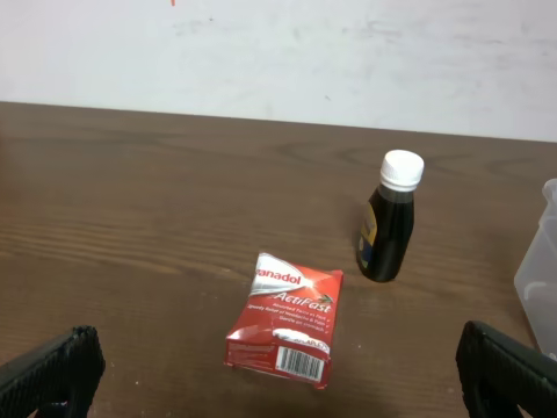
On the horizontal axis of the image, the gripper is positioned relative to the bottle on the left.
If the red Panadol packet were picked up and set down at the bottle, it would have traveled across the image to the right.
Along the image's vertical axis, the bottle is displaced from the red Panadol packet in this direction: up.
